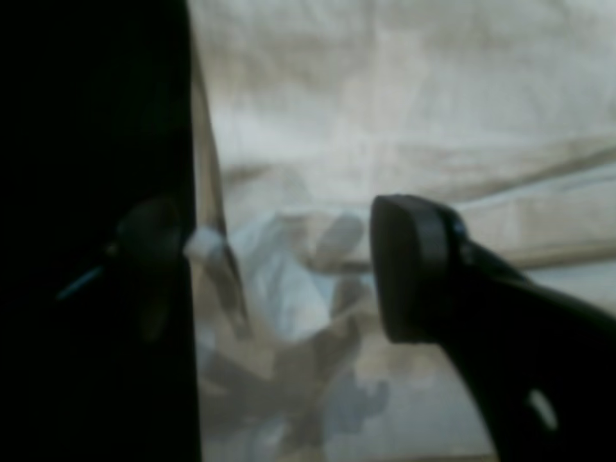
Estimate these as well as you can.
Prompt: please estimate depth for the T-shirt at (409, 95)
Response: 14.0 centimeters

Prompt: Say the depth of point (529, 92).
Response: 14.2 centimeters

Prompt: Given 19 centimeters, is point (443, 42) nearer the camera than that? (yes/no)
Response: yes

